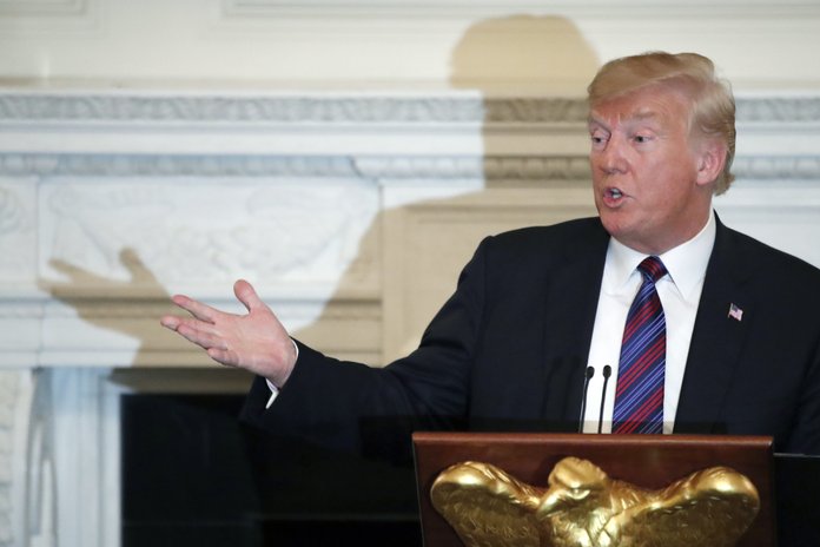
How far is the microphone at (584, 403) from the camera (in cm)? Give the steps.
Edge pixels: (590, 365), (582, 432)
True size across the line of sight ~ 9.0 cm
Apparent size = sqrt((590 - 582)**2 + (432 - 365)**2) = 67 px
Focal length ~ 5770 px
Distance from the camera = focal length * true size / apparent size = 5770 * 9.0 / 67 = 775.1 cm
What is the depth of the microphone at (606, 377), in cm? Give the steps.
Edge pixels: (606, 365), (601, 431)
True size across the line of sight ~ 8.8 cm
Apparent size = sqrt((606 - 601)**2 + (431 - 365)**2) = 66 px
Distance from the camera = focal length * true size / apparent size = 5770 * 8.8 / 66 = 769.3 cm
